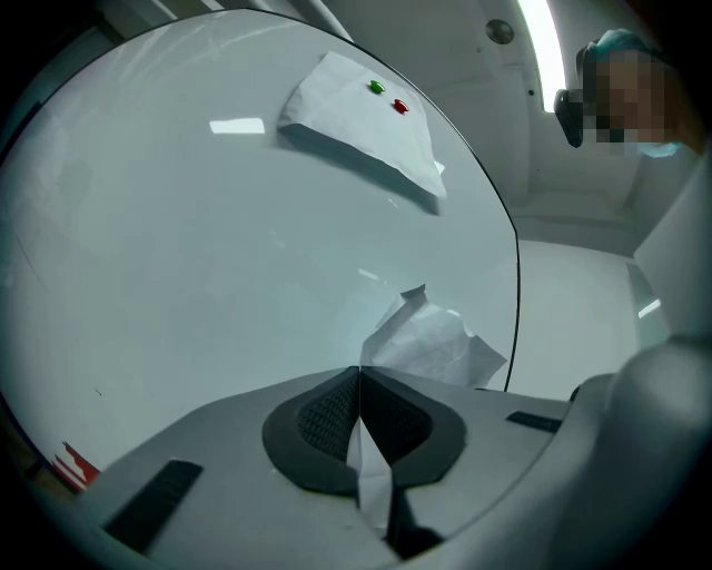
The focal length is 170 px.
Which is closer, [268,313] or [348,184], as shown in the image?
[268,313]

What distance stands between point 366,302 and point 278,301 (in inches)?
2.47

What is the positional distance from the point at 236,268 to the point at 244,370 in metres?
0.06

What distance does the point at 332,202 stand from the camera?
0.12 meters

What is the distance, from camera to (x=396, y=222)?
15.3 cm

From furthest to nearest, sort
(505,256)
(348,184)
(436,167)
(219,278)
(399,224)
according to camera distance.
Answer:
(505,256) > (436,167) > (399,224) > (348,184) > (219,278)

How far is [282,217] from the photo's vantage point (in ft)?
0.33

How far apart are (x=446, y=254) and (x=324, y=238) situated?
15.2 cm

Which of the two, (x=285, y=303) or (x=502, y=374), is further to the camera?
(x=502, y=374)

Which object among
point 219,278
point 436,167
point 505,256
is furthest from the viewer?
point 505,256

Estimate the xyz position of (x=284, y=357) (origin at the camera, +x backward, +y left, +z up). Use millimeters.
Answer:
(-93, 45, -45)

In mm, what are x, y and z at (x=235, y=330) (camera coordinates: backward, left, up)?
(-82, 70, -26)

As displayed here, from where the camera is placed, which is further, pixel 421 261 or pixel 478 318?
pixel 478 318

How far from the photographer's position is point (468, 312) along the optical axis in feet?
0.67

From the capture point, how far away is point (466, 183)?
10.64 inches

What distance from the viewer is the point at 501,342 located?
0.28 m

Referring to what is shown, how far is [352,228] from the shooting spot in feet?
0.42

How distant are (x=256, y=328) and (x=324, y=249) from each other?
0.07m

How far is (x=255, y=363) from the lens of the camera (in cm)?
8.4

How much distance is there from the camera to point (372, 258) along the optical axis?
13.3 centimetres

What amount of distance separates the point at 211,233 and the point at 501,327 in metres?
0.45

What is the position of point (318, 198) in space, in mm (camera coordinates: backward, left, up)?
(-116, 29, 64)

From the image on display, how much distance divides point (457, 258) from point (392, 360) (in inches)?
6.38
